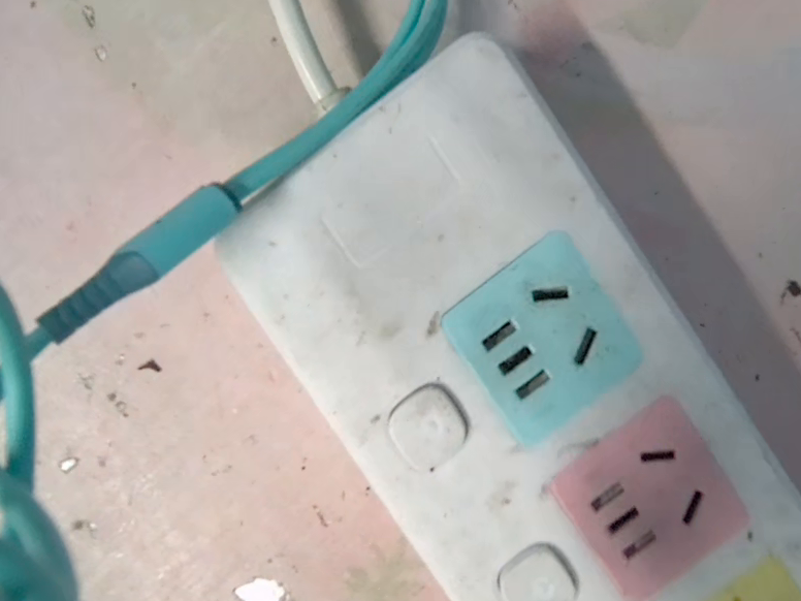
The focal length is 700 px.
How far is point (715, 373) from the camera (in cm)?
15.5
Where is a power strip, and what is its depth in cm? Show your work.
Position in the image: (453, 292)
Opposite edges: (442, 584), (729, 388)
Apparent span = √((729 - 442)² + (584 - 388)²) = 348 px
True span ≈ 7.6 cm
Depth = focal length × true span / apparent span = 700 × 7.6 / 348 = 15.3 cm
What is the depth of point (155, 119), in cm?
18.1
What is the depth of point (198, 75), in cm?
18.1
